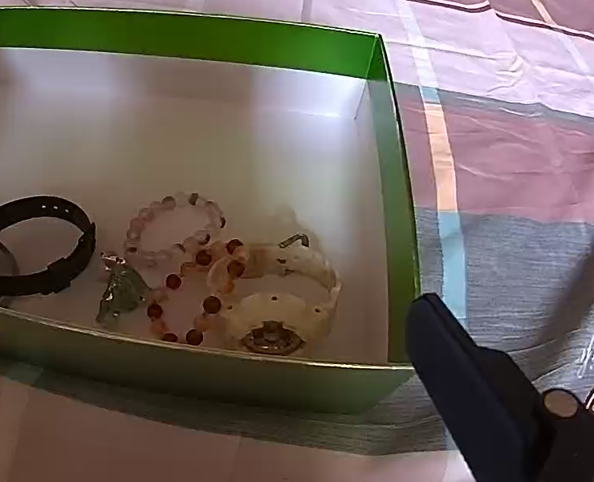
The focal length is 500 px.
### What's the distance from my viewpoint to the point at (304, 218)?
Approximately 0.286 meters

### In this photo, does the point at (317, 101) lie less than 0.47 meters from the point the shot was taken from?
Yes

